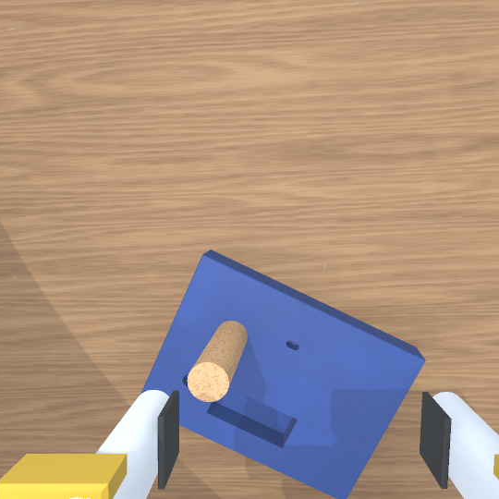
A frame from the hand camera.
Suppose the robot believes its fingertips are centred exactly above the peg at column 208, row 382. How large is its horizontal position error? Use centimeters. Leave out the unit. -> 4
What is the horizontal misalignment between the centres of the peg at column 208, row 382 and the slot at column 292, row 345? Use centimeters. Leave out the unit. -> 3
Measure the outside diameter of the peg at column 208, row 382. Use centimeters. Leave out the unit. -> 2
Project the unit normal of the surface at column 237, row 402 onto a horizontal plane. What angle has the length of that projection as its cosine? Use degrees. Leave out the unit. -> 90
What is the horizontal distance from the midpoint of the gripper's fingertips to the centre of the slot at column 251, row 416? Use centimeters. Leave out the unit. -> 6
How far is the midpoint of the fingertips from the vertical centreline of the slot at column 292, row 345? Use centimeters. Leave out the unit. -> 1
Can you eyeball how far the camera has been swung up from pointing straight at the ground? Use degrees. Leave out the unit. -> 12
